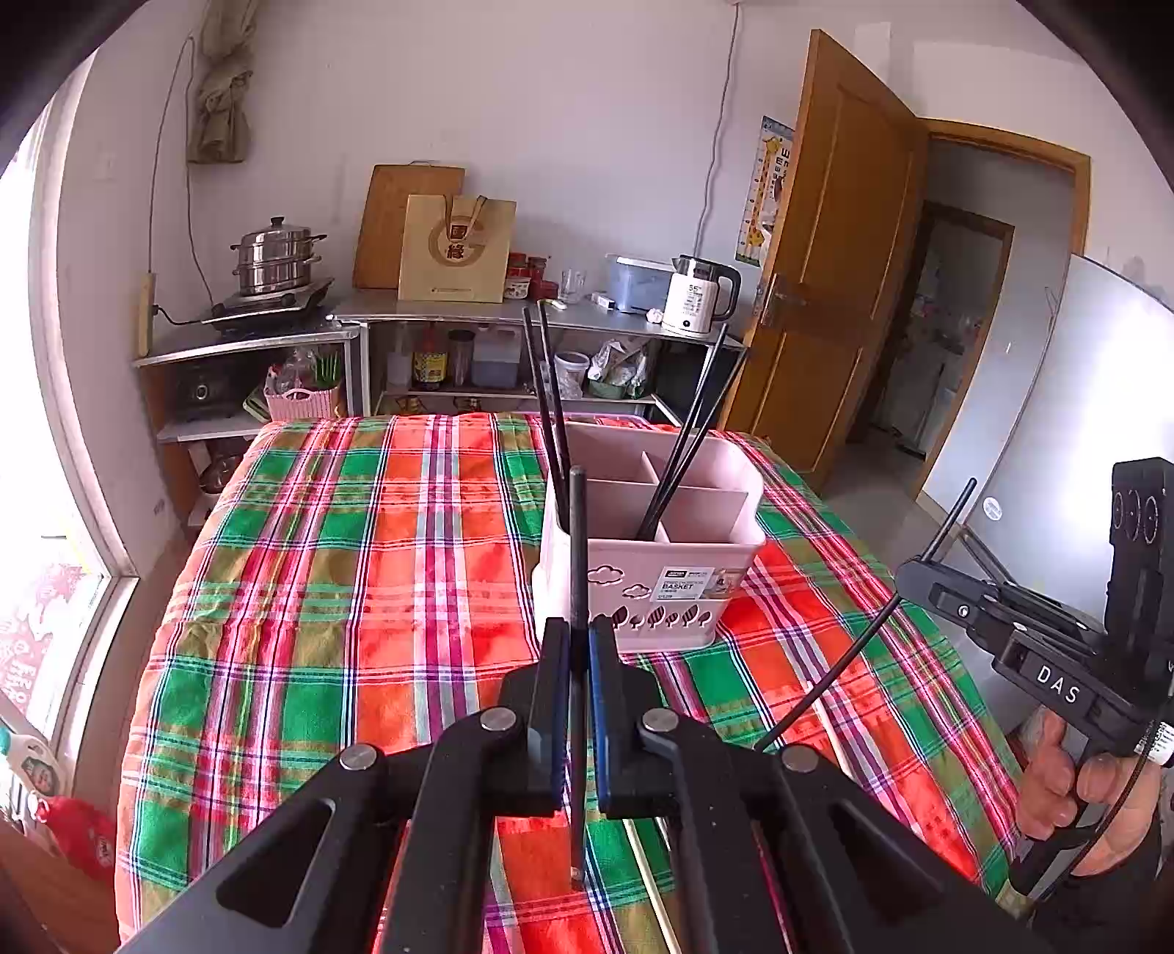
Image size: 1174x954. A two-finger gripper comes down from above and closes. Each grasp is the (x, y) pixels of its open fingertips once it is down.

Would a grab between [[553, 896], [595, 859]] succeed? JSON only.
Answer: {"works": true}

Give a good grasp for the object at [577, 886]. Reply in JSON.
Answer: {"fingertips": [[558, 894], [593, 863]]}

